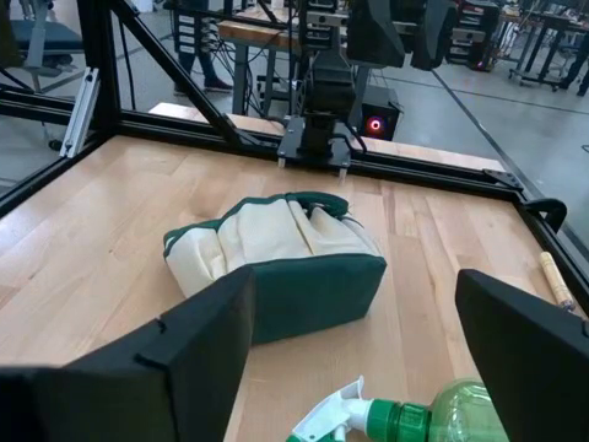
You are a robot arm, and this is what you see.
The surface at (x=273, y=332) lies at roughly 14.5 inches from the camera.
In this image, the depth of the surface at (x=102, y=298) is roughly 15.7 inches.
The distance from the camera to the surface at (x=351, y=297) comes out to 15.0 inches.
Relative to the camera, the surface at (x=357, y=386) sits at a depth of 13.1 inches.
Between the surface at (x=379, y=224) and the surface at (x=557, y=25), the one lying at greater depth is the surface at (x=557, y=25).
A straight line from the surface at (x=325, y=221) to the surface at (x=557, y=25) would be 238.2 inches long.
